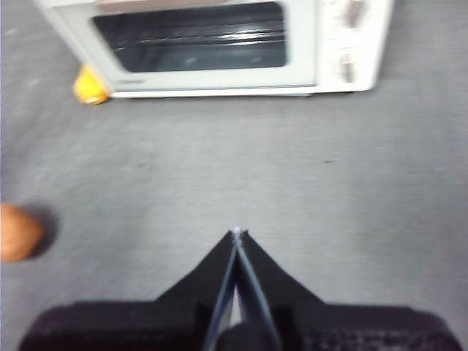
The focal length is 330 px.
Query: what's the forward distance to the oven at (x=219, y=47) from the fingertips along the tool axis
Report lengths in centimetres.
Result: 29.9 centimetres.
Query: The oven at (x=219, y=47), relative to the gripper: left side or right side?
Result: Left.
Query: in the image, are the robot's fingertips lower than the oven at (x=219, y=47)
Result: Yes.
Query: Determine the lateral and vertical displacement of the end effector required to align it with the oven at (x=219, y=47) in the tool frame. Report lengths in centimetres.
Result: 2.3 centimetres left / 7.2 centimetres up.
